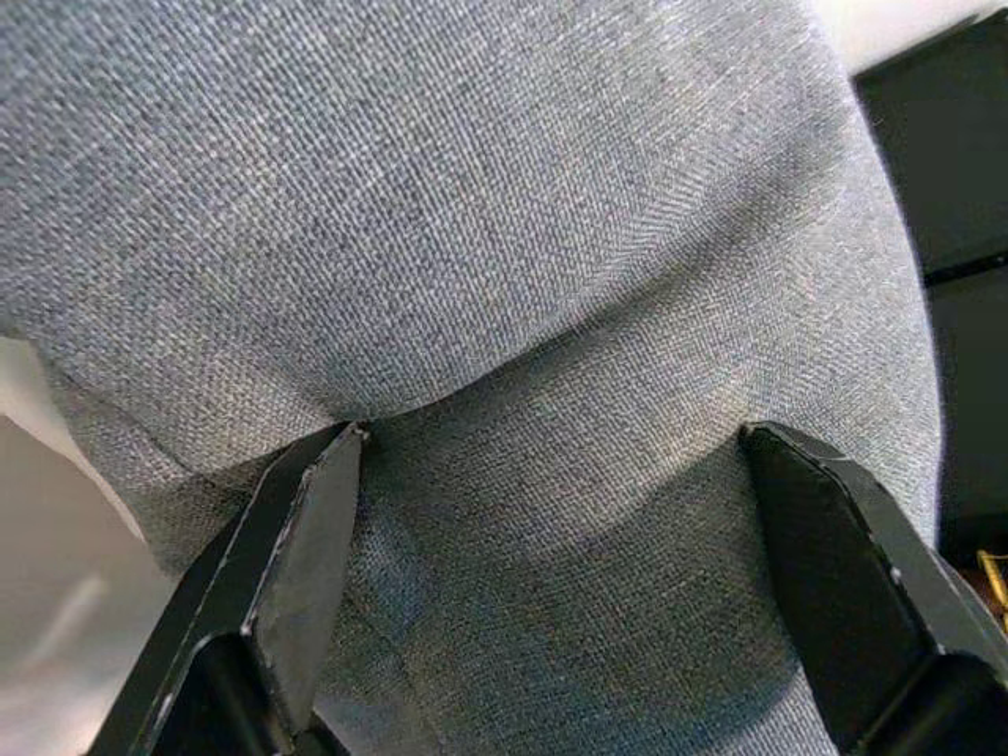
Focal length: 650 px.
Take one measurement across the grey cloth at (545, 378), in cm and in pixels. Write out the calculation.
Real span ~ 15.2 cm
Edges: (48, 378), (937, 378)
Apparent span = 937 - 48 = 889 px
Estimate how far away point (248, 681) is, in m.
0.067
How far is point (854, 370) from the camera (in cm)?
11.9
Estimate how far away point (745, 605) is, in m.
0.097
